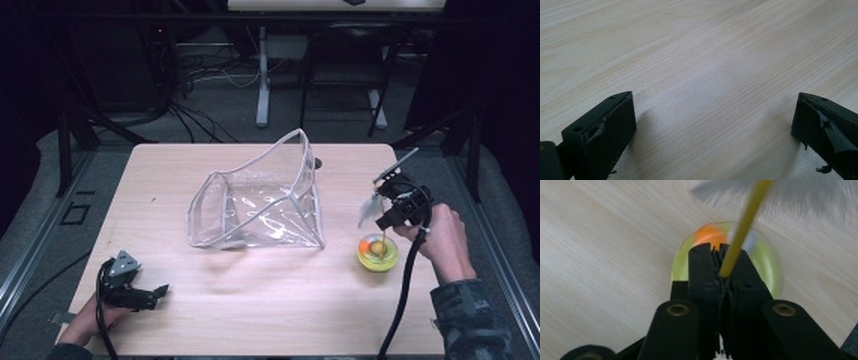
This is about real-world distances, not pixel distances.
Pixel (626, 233) and pixel (837, 294) sit about 21 centimetres from each other.
The picture puts pixel (626, 233) at a depth of 26 centimetres.
The camera sees pixel (686, 311) at a depth of 8 centimetres.
The picture puts pixel (840, 193) at a depth of 26 centimetres.
From the viewpoint of this photo, pixel (632, 311) is 26 centimetres away.
The camera's distance to pixel (654, 247) is greater than its distance to pixel (684, 328) by 19 centimetres.
